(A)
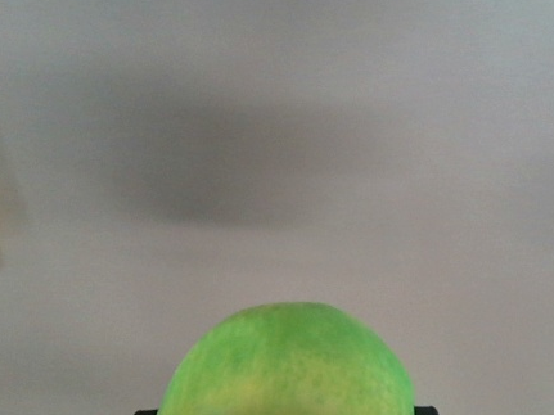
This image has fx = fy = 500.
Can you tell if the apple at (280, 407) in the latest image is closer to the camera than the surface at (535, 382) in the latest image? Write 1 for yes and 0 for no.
1
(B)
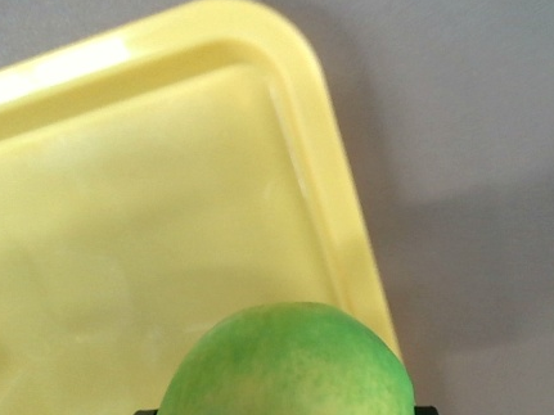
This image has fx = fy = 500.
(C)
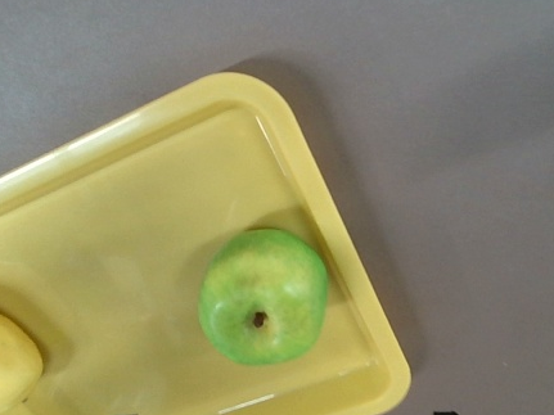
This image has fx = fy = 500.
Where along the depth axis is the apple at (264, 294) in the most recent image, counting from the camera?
27.3 cm
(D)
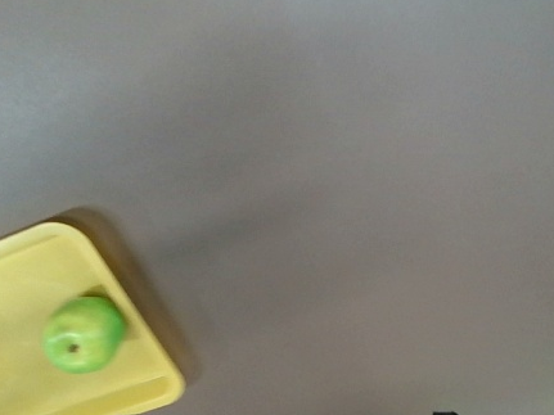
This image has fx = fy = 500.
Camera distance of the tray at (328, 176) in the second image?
19.6 cm
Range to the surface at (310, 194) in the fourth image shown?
52.3 cm
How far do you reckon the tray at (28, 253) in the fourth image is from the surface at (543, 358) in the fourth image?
62.1 cm
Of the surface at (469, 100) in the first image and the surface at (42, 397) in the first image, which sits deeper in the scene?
the surface at (42, 397) in the first image
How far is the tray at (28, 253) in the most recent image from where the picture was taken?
56.5 cm
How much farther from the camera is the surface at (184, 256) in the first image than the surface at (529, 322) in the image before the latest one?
6.9 cm
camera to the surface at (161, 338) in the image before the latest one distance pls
37.4 cm
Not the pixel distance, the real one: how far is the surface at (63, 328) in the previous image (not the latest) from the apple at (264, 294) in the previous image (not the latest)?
18.9 cm
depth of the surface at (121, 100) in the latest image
49.9 cm
